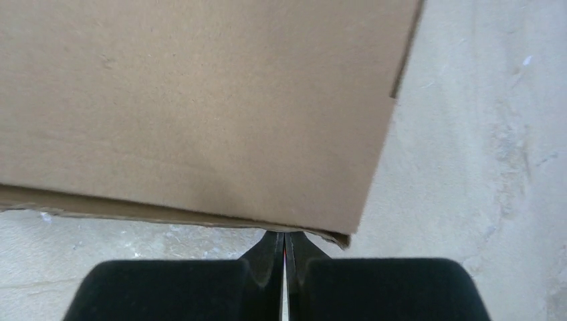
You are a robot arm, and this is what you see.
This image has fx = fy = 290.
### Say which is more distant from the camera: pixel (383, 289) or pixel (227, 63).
Pixel (227, 63) is further.

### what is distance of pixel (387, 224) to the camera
That's 20.9 cm.

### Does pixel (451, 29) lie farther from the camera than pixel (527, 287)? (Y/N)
N

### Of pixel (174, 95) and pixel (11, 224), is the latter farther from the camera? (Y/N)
Y

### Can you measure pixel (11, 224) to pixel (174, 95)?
~12.2 cm

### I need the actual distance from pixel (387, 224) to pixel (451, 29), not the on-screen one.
About 14.1 cm.

